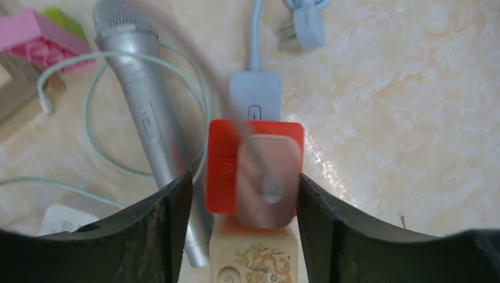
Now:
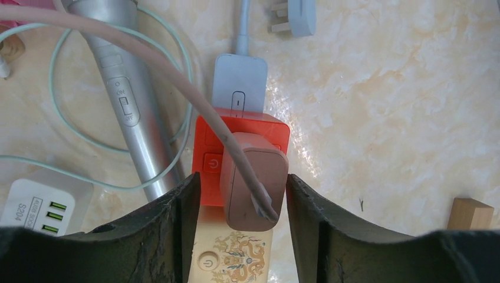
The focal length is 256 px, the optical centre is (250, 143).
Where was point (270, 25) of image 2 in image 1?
[281, 43]
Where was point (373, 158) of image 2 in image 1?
[407, 167]
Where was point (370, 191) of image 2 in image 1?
[410, 205]
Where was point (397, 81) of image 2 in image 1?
[420, 83]
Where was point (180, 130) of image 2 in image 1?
[201, 150]
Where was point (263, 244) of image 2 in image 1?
[288, 258]
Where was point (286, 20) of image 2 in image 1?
[294, 36]
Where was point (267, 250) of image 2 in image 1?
[294, 265]
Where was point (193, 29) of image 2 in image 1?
[208, 55]
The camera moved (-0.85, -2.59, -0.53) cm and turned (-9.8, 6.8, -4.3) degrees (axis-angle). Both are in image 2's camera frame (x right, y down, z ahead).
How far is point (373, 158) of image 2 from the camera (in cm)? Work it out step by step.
Match in image 1: (407, 167)
Lens distortion: small
Corrected for the turn = (407, 167) rotated by (9.8, -6.8, 4.3) degrees = (367, 133)
Shift in y = 133 - 158 = -25 px
Pixels from centre = 133 - 143 = -10 px
Depth = (focal length * move down - pixels from centre * move ahead) / shift = (256 * (-2.59) - (-10) * (-0.53)) / (-25) = (-663.04 - 5.3) / (-25) = -668.34 / (-25) = 26.7 cm
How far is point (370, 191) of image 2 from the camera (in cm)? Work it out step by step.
Match in image 1: (410, 205)
Lens distortion: small
Corrected for the turn = (410, 205) rotated by (9.8, -6.8, 4.3) degrees = (364, 167)
Shift in y = 167 - 191 = -24 px
Pixels from centre = 167 - 143 = 24 px
Depth = (focal length * move down - pixels from centre * move ahead) / shift = (256 * (-2.59) - 24 * (-0.53)) / (-24) = (-663.04 - (-12.72)) / (-24) = -650.32 / (-24) = 27.1 cm
